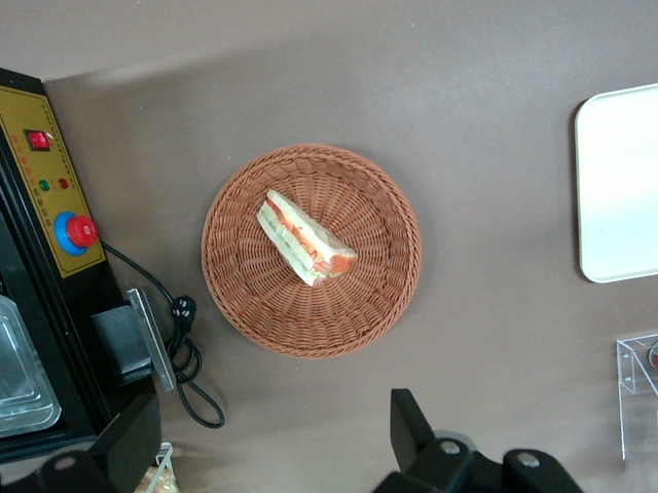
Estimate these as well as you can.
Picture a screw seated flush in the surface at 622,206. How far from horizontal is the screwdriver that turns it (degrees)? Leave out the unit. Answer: 89
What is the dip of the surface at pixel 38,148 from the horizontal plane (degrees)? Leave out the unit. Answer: 86
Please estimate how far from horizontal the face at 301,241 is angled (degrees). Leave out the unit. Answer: 42
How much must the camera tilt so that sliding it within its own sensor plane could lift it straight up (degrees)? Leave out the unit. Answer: 78
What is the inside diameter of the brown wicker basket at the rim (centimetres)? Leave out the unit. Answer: 27
